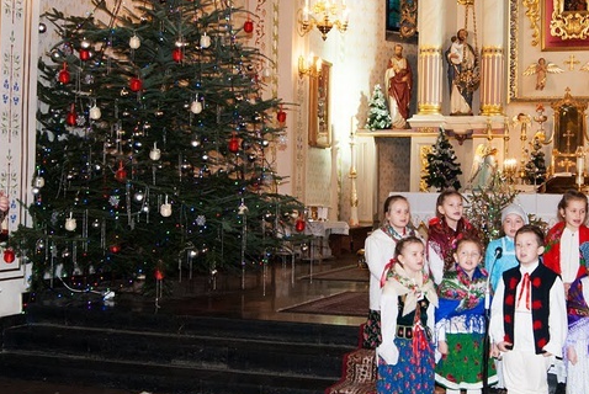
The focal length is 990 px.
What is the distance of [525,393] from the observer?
5.93 metres

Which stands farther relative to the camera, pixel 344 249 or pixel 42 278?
pixel 344 249

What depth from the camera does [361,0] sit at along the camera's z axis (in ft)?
61.3

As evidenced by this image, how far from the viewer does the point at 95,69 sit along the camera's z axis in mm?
9002

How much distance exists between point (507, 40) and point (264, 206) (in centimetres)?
1042

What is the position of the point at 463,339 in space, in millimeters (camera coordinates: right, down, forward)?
(1040, 874, 6103)

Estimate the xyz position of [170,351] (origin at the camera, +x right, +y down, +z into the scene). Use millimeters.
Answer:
(-982, 1227, 7836)

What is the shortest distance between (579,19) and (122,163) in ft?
38.1

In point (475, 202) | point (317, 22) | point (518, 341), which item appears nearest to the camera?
point (518, 341)

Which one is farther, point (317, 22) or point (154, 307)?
point (317, 22)

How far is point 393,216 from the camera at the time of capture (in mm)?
6446

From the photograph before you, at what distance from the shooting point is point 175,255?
8.79m

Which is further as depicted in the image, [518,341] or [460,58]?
[460,58]

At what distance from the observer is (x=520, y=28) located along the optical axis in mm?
18201

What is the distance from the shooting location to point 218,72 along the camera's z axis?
9288 millimetres

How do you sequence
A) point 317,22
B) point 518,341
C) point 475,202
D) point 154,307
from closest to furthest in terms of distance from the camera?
point 518,341 < point 154,307 < point 475,202 < point 317,22

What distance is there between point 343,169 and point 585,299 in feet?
39.1

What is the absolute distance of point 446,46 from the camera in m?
18.5

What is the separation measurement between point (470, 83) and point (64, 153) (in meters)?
10.5

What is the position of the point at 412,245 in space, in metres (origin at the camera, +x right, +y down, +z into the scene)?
(0.70, 0.29, 5.93)

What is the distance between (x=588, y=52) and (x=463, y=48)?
2189mm

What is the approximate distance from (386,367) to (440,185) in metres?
10.2

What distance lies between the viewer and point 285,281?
11547 millimetres
